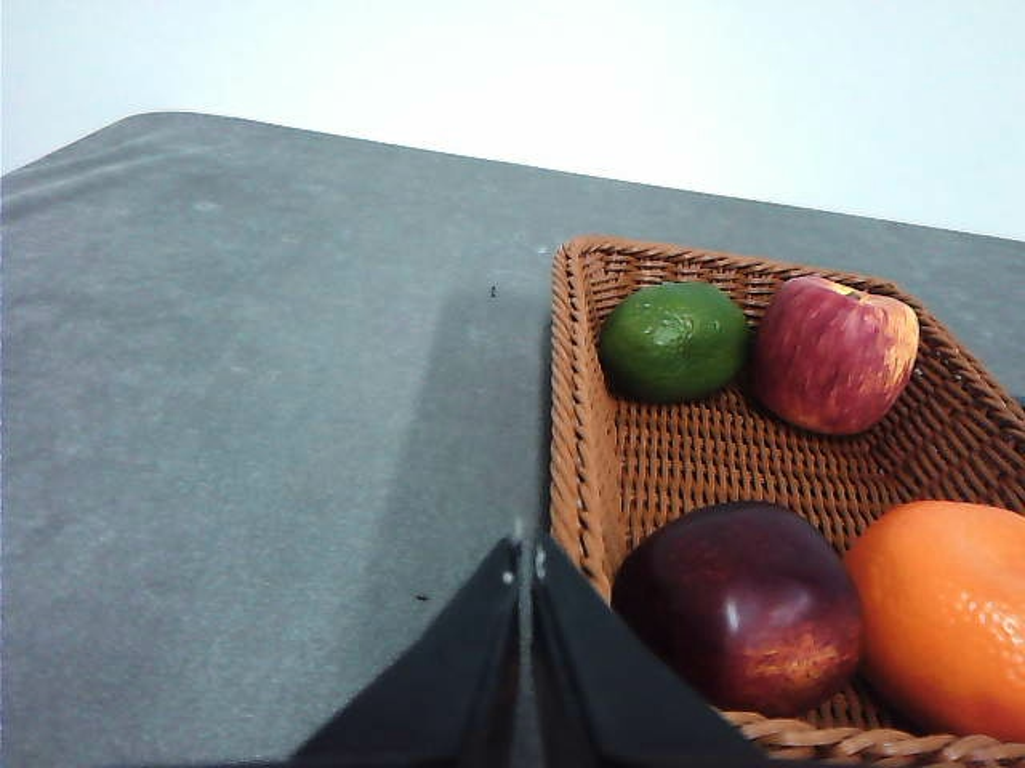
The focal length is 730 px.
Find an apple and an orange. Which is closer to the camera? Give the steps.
Apple: at (835, 344), depth ~ 32.4 cm
Orange: at (937, 567), depth ~ 21.5 cm
Comparison: 21.5 < 32.4
Closer: orange
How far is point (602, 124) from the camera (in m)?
0.694
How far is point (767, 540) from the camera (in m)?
0.205
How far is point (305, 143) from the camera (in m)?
0.680
